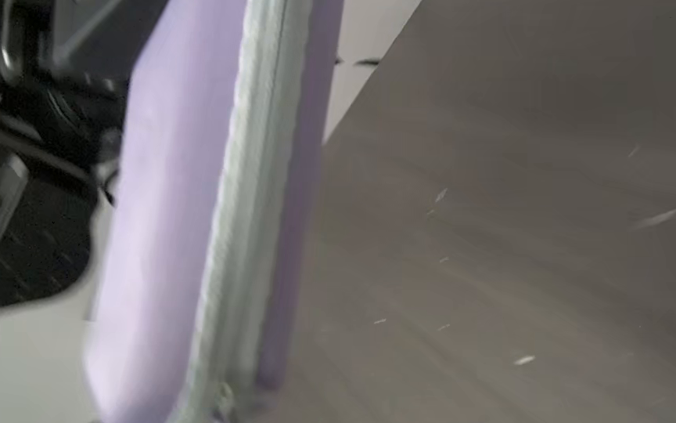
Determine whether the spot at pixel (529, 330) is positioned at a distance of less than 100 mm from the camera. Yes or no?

no

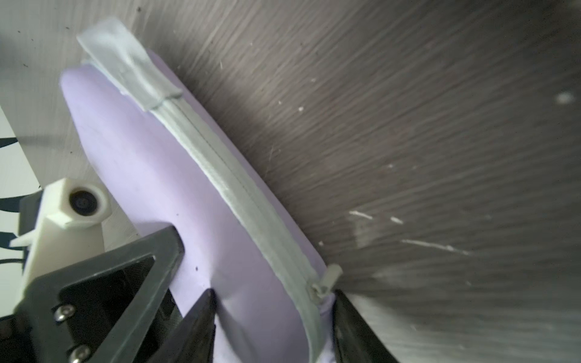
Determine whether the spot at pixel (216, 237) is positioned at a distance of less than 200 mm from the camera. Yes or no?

yes

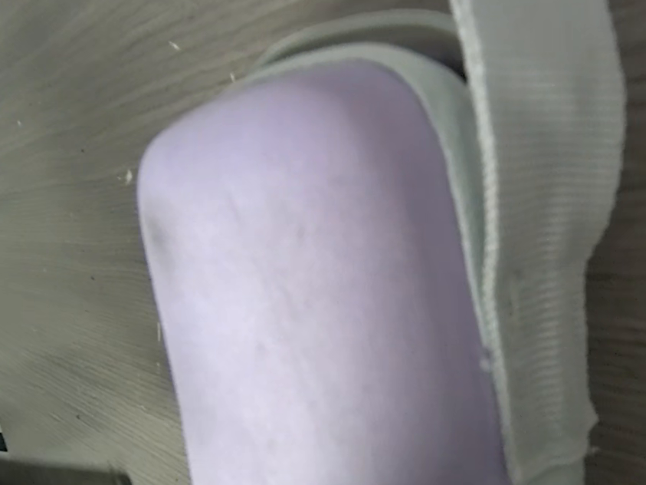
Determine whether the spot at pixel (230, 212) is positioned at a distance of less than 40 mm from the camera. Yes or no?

no

